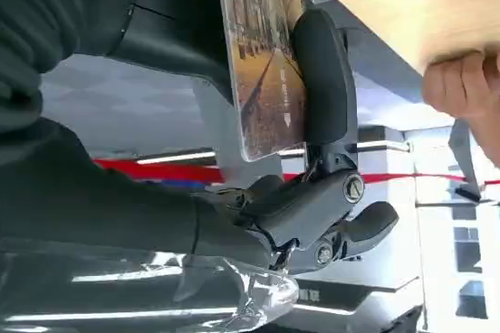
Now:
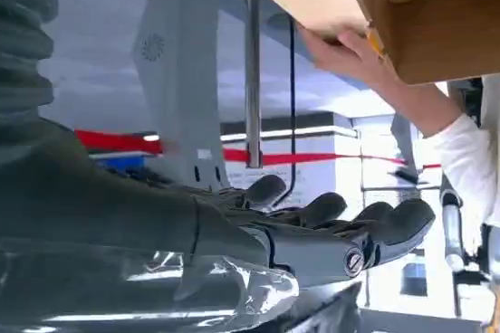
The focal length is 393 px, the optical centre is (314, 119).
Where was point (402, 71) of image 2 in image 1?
out of view
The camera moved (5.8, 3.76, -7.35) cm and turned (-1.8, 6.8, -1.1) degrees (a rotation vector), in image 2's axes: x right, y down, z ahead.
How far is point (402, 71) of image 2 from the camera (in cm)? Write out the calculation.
In image 1: out of view, so can't triangulate
Estimated depth ≈ 27.9 cm
